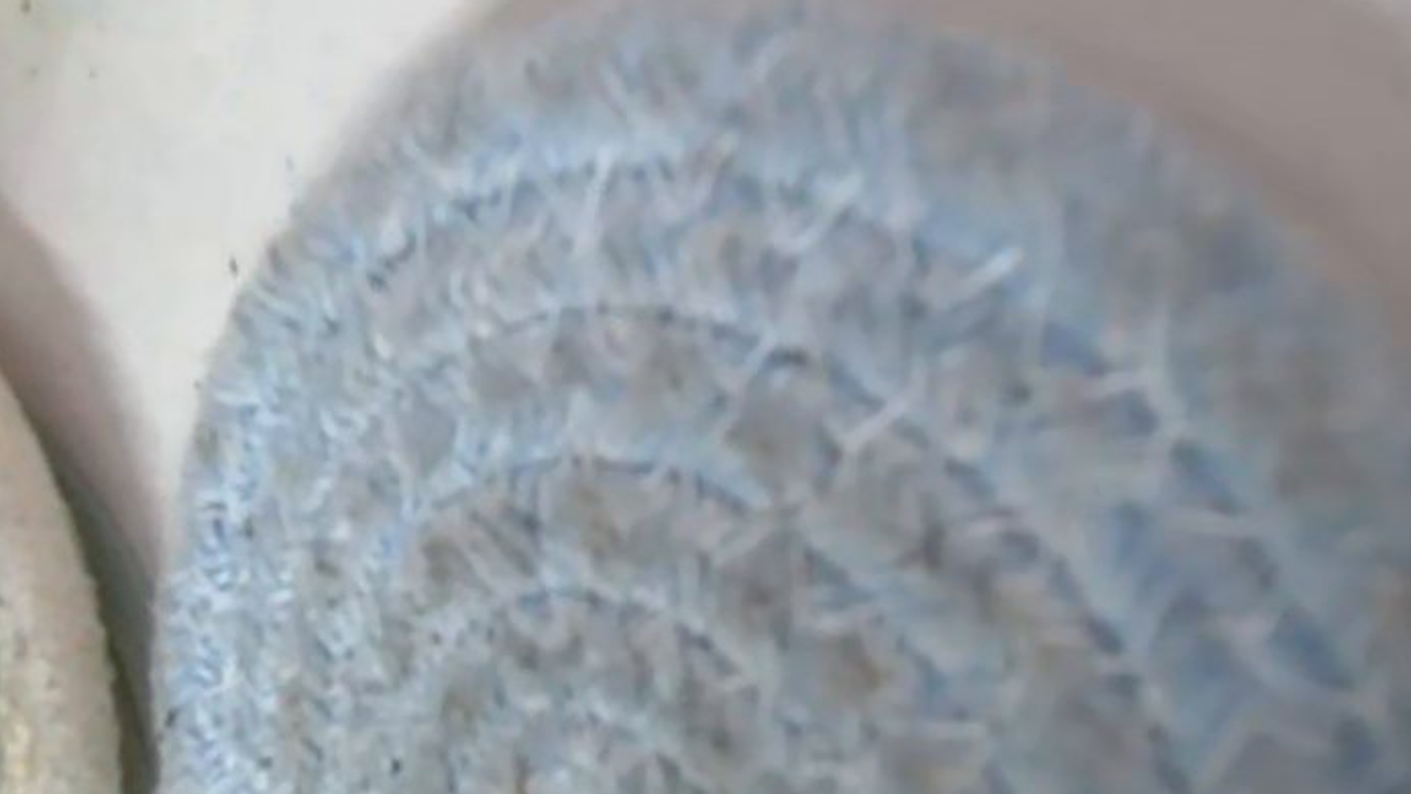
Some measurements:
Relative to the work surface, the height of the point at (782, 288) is 0.000 m.
